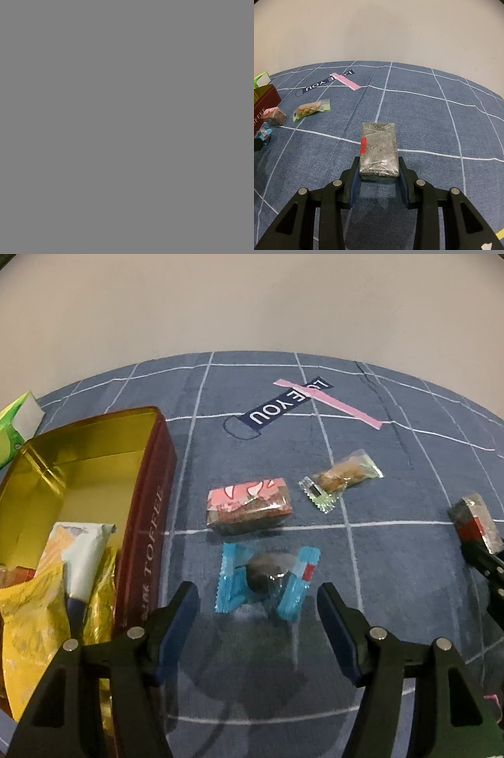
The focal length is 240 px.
estimated 3D distance, the navy label at 280,406 to the surface at 210,365: 13.9 centimeters
viewer distance to the navy label at 280,406: 23.3 centimeters
the surface at 139,504 camera range: 11.9 centimeters
the surface at 296,384 to the surface at 158,448 straight line: 19.2 centimeters
line length the surface at 189,655 to the surface at 139,504: 9.2 centimeters
